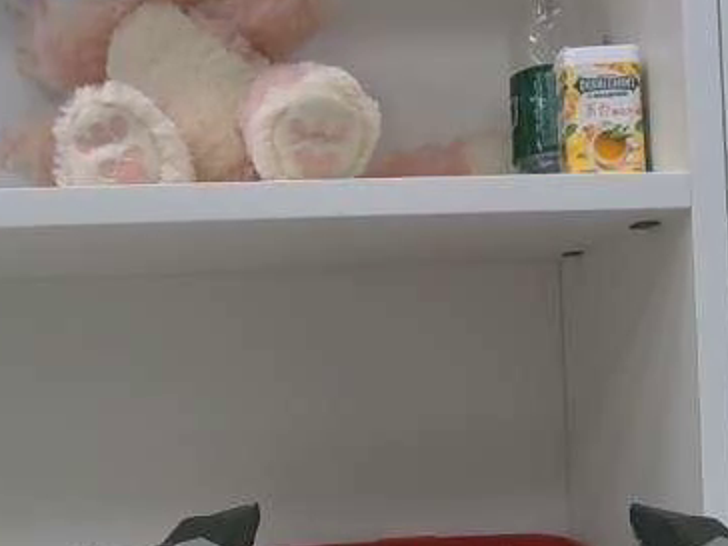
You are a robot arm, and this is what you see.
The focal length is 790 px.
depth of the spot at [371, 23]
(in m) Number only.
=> 0.624
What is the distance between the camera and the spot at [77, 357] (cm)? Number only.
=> 59.4
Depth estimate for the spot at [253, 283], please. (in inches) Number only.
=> 23.6
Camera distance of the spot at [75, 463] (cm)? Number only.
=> 58.7
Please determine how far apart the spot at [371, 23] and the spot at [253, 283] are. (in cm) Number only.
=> 22.2
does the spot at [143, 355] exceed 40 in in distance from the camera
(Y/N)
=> N
